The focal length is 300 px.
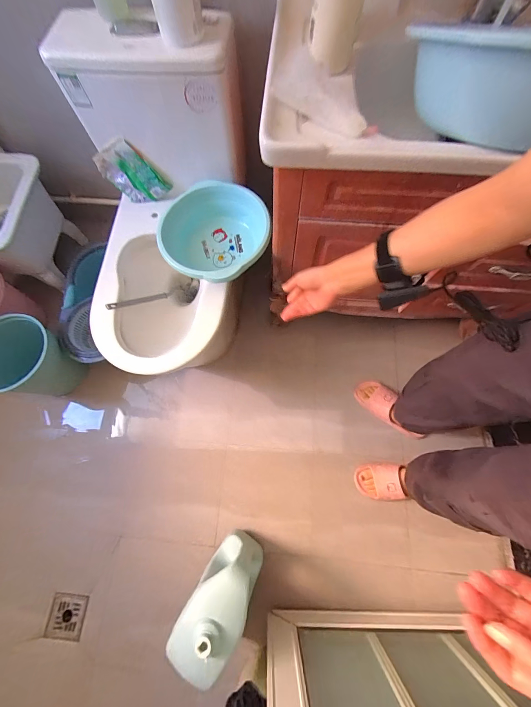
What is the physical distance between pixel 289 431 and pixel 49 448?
83.5 centimetres

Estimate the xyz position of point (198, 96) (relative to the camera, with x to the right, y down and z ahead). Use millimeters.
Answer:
(-145, -565, 592)

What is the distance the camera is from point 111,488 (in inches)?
42.55

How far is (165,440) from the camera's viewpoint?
3.679ft

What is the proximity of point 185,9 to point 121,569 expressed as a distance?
1.472 m

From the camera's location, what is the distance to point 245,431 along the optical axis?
1.099m

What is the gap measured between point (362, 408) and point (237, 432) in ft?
1.493

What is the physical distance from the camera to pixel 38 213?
1.081 meters

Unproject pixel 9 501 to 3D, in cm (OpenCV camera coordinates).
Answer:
(-84.5, 47.3, 104.9)

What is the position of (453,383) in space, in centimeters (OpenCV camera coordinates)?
(40.6, 5.5, 65.9)

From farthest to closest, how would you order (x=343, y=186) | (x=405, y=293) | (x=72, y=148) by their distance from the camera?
(x=72, y=148)
(x=343, y=186)
(x=405, y=293)

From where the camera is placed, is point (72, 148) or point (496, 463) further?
point (72, 148)

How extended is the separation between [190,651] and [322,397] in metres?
0.732

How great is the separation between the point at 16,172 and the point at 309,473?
147.1 cm

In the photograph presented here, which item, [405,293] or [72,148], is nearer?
[405,293]

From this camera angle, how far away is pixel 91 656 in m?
0.948

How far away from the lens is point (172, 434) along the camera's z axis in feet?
3.682

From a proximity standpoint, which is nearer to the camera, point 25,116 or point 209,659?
point 209,659

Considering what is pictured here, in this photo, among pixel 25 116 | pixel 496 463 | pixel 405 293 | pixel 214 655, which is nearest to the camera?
pixel 405 293

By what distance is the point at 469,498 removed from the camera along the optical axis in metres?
0.616

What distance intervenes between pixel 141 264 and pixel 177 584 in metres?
0.967

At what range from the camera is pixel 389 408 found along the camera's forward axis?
1.048 metres

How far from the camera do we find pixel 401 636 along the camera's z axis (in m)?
0.847
